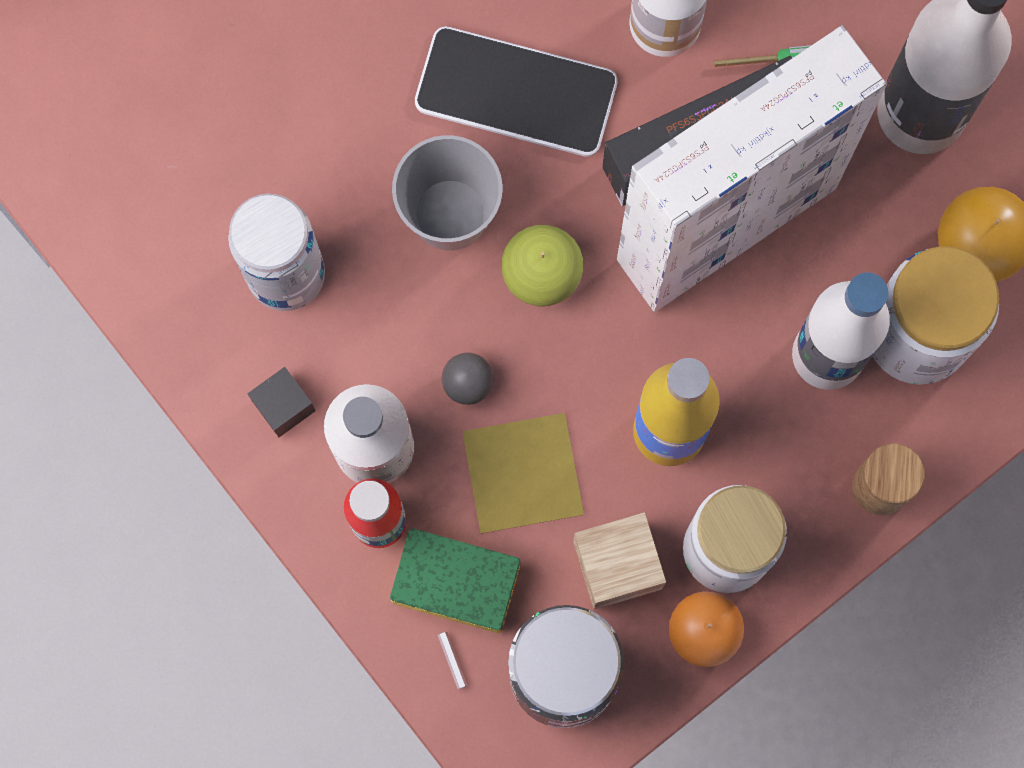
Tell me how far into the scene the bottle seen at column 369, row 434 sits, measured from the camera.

Roughly 1.82 m.

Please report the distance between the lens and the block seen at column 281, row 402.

Roughly 1.94 m.

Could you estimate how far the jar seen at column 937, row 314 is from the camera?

Roughly 1.84 m.

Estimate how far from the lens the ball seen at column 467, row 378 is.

Roughly 1.93 m.

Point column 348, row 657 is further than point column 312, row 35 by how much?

Roughly 0.63 m.

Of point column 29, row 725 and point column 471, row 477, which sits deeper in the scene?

Point column 29, row 725.

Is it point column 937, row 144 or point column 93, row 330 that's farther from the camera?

Point column 93, row 330.

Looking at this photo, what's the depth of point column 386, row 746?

Roughly 2.64 m.

